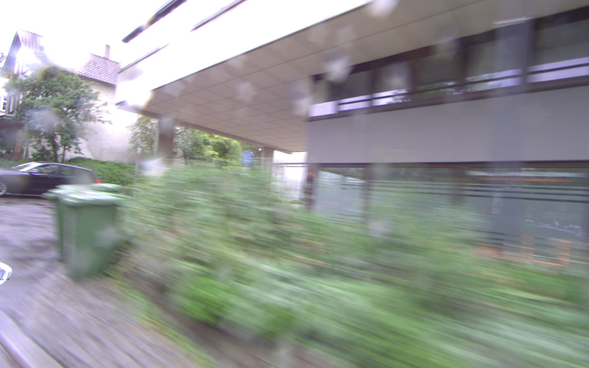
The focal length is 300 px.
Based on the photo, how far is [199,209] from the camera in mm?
3515

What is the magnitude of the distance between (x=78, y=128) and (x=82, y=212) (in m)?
20.0

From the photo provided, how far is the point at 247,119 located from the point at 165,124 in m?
5.51

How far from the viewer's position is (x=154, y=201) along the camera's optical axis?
3991 mm

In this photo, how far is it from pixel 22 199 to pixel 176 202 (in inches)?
408

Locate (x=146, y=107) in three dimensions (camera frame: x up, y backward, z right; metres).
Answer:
(4.69, -17.36, -8.57)

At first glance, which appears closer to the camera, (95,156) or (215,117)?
(215,117)

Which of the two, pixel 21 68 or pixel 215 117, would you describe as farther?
pixel 21 68

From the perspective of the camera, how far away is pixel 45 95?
2029 cm

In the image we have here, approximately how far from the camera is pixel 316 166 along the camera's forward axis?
412 inches

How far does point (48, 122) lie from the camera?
17.7 meters

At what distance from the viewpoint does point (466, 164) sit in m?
7.38

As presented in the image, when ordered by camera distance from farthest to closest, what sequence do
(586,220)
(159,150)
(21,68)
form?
(21,68)
(159,150)
(586,220)

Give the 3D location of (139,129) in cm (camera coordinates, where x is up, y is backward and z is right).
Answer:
(490, -2458, -1269)

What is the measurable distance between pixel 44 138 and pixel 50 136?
1.09 metres

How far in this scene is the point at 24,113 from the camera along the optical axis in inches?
734

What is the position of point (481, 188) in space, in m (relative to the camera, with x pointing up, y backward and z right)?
(0.08, -7.21, 4.42)

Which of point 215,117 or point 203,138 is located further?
point 203,138

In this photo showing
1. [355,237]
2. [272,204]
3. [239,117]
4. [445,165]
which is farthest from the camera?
[239,117]

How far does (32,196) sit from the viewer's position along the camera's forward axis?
470 inches

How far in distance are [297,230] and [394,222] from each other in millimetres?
1245

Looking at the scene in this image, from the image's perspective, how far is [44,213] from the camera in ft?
27.7

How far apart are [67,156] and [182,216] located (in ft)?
84.1
